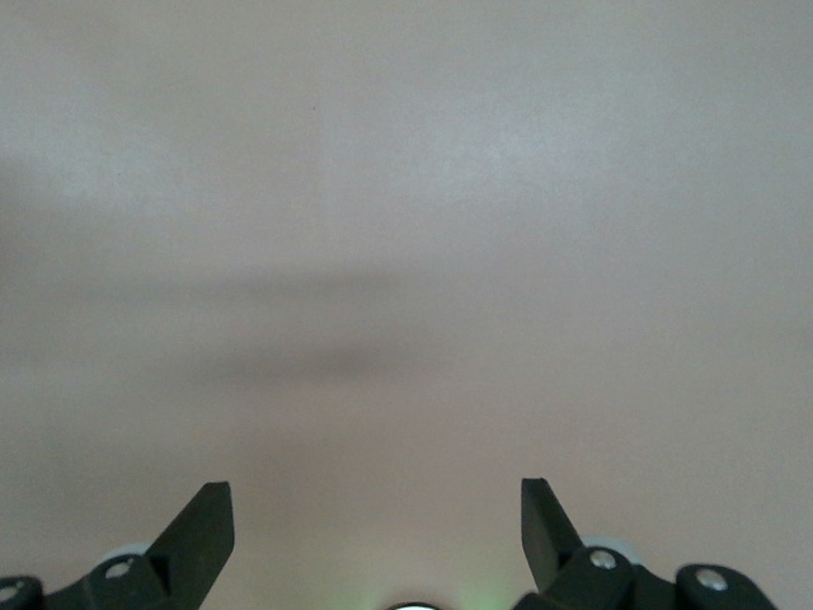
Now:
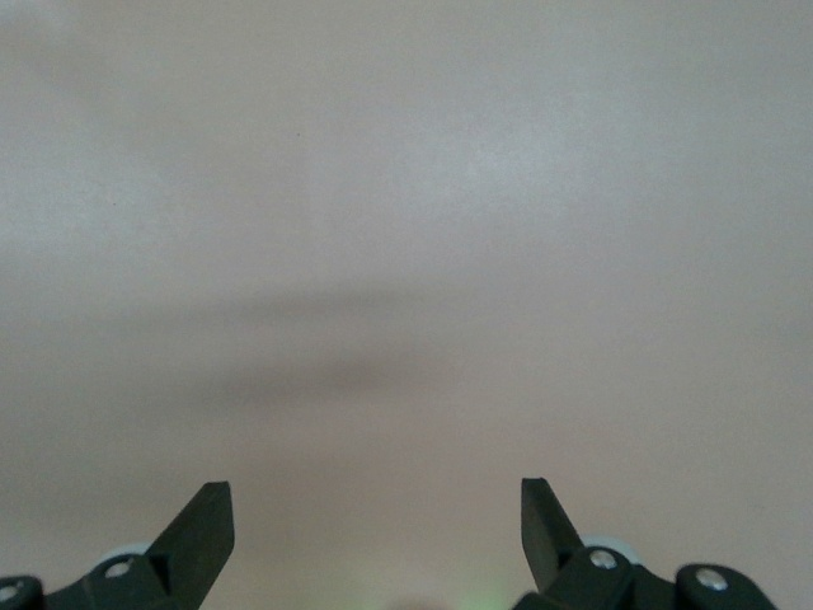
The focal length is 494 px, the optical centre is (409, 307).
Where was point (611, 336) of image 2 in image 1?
[630, 330]
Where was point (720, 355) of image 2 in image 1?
[740, 354]
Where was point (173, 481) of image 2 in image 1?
[172, 463]
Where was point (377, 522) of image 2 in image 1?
[381, 512]
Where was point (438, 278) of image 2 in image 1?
[454, 264]
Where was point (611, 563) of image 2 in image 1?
on the gripper
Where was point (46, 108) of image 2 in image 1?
[48, 69]
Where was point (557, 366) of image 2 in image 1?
[572, 359]
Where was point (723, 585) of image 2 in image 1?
on the gripper
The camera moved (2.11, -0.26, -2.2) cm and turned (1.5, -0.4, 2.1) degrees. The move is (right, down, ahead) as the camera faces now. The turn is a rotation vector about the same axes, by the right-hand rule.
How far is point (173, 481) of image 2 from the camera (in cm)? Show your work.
Same point in image 1: (172, 463)
Lens distortion: small
Without the rotation = (172, 463) rotated by (-1.5, 0.4, -2.1) degrees = (180, 485)
Disparity in x = 180 - 173 = 7 px, too small to triangulate
Depth: about 68.2 cm
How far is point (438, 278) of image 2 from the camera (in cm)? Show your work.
Same point in image 1: (454, 264)
Lens distortion: small
Without the rotation = (454, 264) rotated by (-1.5, 0.4, -2.1) degrees = (456, 275)
Disparity in x = 456 - 438 = 18 px
Pixels from centre = 456 - 409 = 47 px
Depth = (focal length * move right - pixels from centre * move ahead) / disparity = (494 * 2.11 - 47 * (-2.2)) / 18 = (1042.34 - (-103.4)) / 18 = 1145.74 / 18 = 63.7 cm
